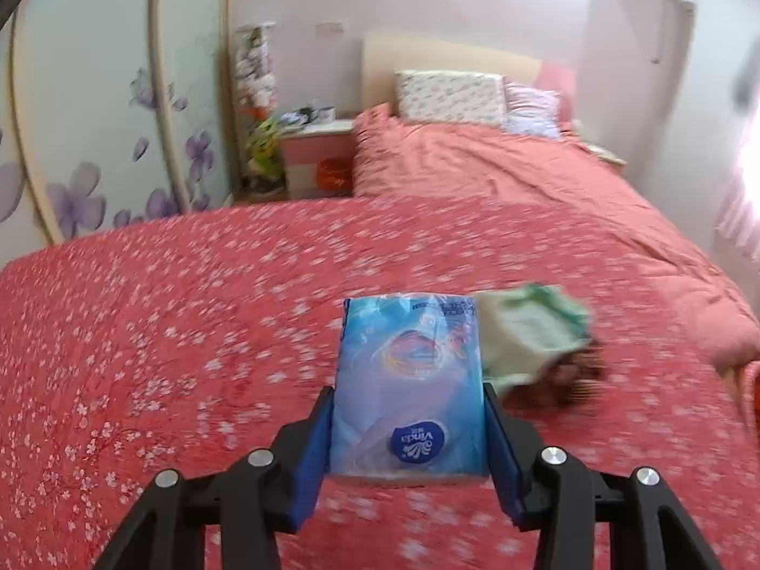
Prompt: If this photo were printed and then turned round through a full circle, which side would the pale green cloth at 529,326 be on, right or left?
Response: Right

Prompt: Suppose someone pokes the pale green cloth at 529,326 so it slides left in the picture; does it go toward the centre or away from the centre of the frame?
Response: Toward the centre

